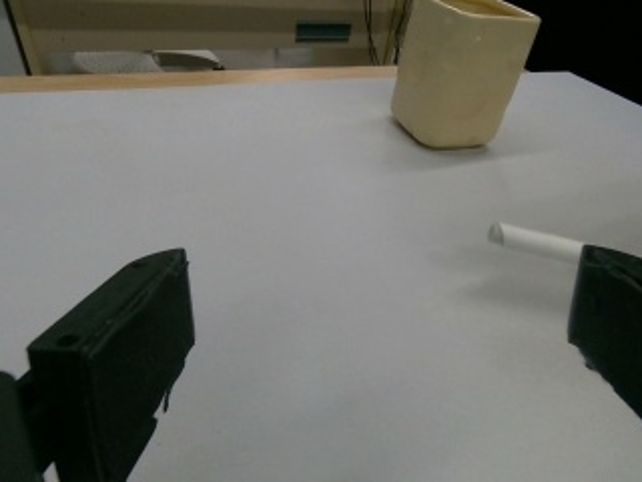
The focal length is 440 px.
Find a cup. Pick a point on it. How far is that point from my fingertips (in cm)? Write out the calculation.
Where the fingertips would meet: at (373, 266), depth ≈ 11.2 cm
Cup: at (470, 35), depth ≈ 30.8 cm
Ahead = object depth - fingertip depth = 30.8 - 11.2 = 19.6 cm
Right of the fingertips ≈ 8.8 cm
Down from the fingertips ≈ -15.3 cm
Total distance = √(ahead² + right² + down²) = √(19.6² + 8.8² + (-15.3)²) = 26.4 cm
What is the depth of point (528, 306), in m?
0.239
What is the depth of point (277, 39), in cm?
149.1
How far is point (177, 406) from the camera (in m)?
0.167
